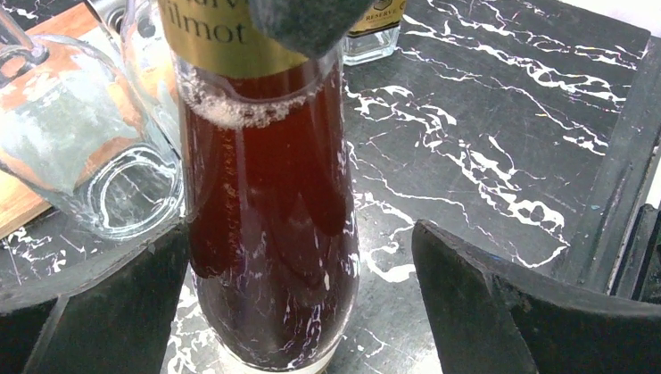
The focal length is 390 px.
Between the surface at (372, 76) and the surface at (326, 273), what's the distance? A rough figure will do. Don't use digits.
Answer:
thirty-one centimetres
please estimate depth for the surface at (434, 243)
A rough figure will do. Don't use digits.
Answer:
thirteen centimetres
what is distance of the surface at (423, 0) to the camera
A rough figure will do. Don't use digits.
Answer:
forty-five centimetres
Is the surface at (583, 124) nearer the camera than the surface at (326, 273) is?
Answer:
no
Please compute the straight-line distance between the surface at (423, 0) and the surface at (434, 243). A rough figure will do. Don't use digits.
Answer:
forty-one centimetres
How far is the surface at (372, 76) from where the picture was taken? A rough figure will do. Don't use digits.
Answer:
forty centimetres
For my depth test, please say which of the surface at (253, 361) and the surface at (228, 219) is the farther object.
Answer:
the surface at (253, 361)
